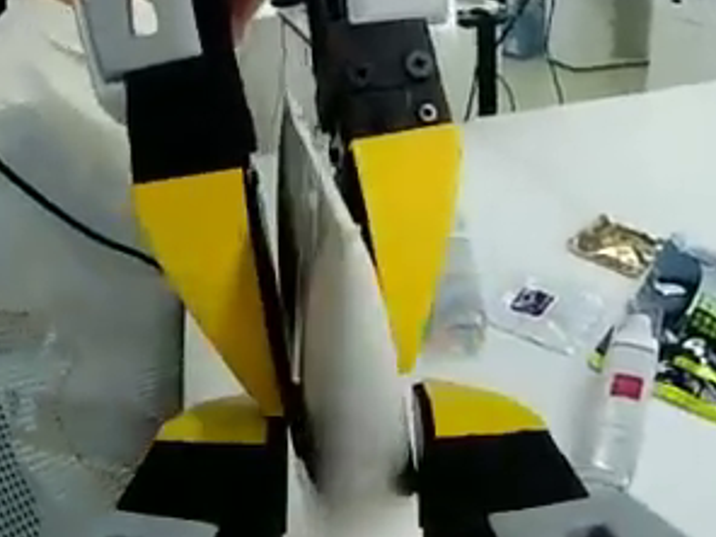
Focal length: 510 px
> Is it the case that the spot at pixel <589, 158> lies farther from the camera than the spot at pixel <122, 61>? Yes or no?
Yes.
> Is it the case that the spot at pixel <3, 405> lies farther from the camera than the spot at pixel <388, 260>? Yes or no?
Yes.
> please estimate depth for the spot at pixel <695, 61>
The depth is 215 centimetres.
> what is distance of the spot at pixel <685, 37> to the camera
216 centimetres or so.
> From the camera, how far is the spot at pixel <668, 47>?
I'd estimate 231 centimetres.
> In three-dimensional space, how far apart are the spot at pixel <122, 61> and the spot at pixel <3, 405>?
Somewhere around 20 centimetres.
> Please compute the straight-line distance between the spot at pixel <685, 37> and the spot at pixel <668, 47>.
Around 15 centimetres, point to point.
